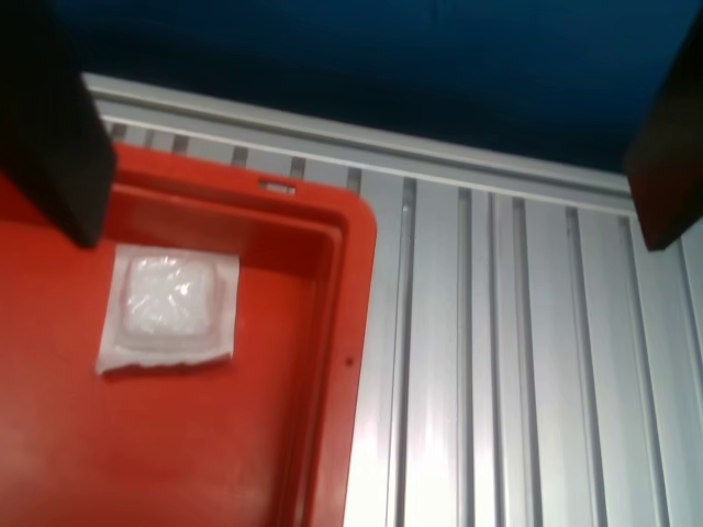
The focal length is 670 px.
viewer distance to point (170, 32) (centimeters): 50.4
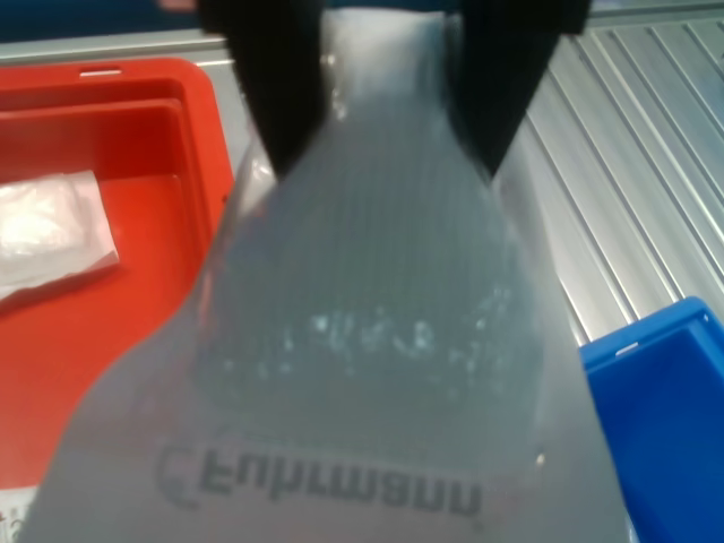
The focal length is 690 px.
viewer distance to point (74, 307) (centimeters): 38.0
